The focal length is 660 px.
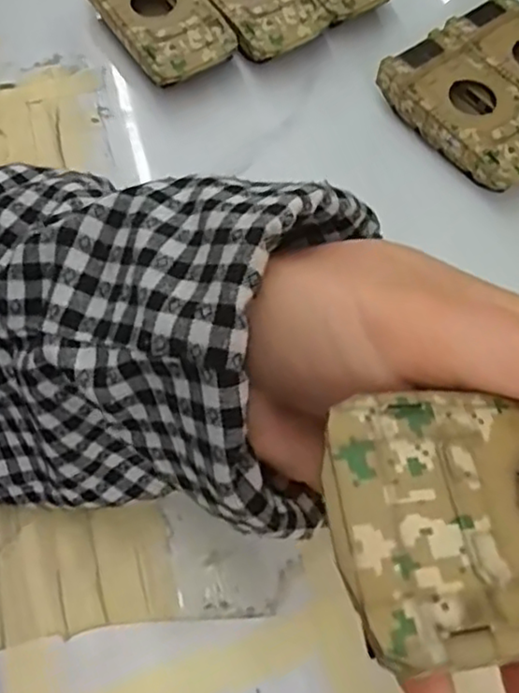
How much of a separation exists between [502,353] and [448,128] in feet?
0.676

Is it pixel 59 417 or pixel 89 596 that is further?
pixel 89 596

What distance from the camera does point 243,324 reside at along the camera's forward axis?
147 millimetres

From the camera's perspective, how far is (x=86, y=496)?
0.221m

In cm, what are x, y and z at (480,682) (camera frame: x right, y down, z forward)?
(7.8, 11.7, 23.9)

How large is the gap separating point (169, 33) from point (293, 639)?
287mm

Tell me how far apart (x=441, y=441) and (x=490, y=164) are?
21.5 cm

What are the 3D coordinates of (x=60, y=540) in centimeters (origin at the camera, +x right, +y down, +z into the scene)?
(-7.2, 7.0, 25.4)

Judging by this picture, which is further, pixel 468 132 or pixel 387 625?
pixel 468 132

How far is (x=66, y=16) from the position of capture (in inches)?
14.35

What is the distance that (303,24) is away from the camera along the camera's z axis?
0.340 meters

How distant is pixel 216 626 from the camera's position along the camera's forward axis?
0.812 ft

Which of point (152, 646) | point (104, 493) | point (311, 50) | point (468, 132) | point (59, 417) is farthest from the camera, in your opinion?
point (311, 50)

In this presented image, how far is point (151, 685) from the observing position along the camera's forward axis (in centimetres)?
24.0

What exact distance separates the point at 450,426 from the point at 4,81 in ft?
1.054

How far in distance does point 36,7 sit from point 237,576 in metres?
0.331

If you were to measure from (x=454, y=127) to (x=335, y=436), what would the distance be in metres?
0.233

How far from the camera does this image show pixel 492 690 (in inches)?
9.38

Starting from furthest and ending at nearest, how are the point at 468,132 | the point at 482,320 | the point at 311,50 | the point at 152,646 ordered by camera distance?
the point at 311,50
the point at 468,132
the point at 152,646
the point at 482,320

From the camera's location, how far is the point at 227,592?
25.2 centimetres

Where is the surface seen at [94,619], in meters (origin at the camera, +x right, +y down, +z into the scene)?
(-0.057, 0.095, 0.247)

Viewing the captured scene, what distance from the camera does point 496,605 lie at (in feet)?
0.388

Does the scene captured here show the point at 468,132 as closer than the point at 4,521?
No
